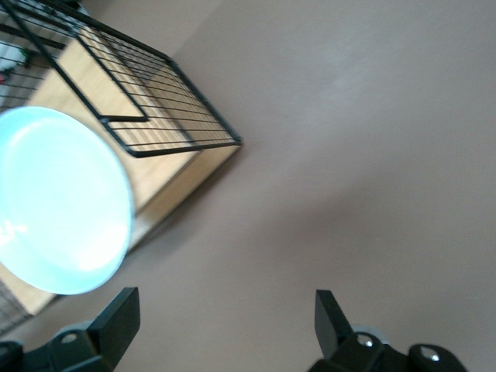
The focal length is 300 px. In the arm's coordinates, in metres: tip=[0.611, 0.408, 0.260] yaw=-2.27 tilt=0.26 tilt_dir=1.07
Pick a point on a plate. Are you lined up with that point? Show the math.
Plate: pixel (58, 201)
Going straight down, the gripper lands at: (288, 198)
Error right in the image ≈ -0.212 m
Error up in the image ≈ 0.025 m
Image right, in the arm's axes = (cos(yaw), sin(yaw)) = (cos(-2.27), sin(-2.27)) = (-0.644, -0.765)
Image up, in the arm's axes = (-sin(yaw), cos(yaw)) = (0.765, -0.644)
Move = error right · image right + error up · image up = -0.212 · (-0.644, -0.765) + 0.025 · (0.765, -0.644) = (0.156, 0.146) m
Goal = tip + move = (0.611, 0.408) + (0.156, 0.146) = (0.767, 0.554) m
Distance to move = √(0.156² + 0.146²) = 0.214 m
Lined up (within 0.02 m)? 0.214 ≥ 0.02, so no
